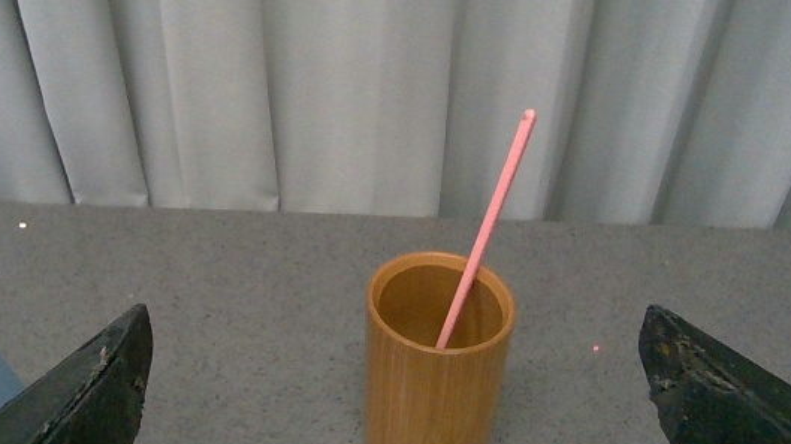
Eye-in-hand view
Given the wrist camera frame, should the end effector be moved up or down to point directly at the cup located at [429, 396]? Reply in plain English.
In the camera picture, the vertical way to aim at the cup located at [429, 396] is down.
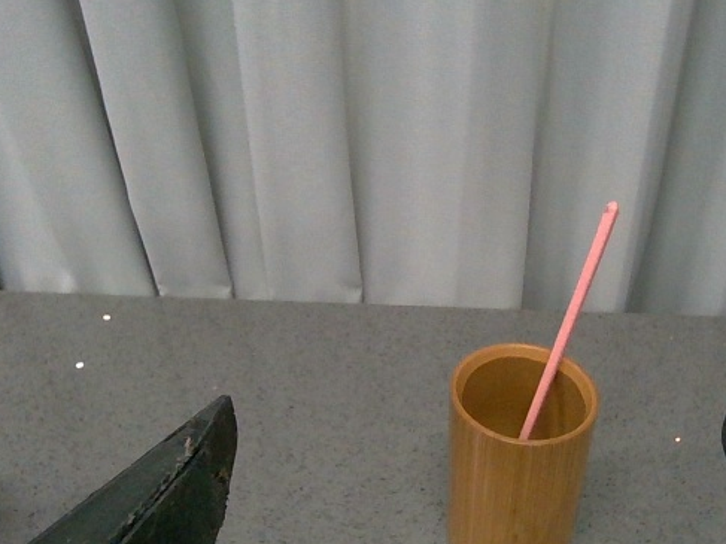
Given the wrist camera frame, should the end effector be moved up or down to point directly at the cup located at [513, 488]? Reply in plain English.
In the camera picture, the vertical way to aim at the cup located at [513, 488] is down.
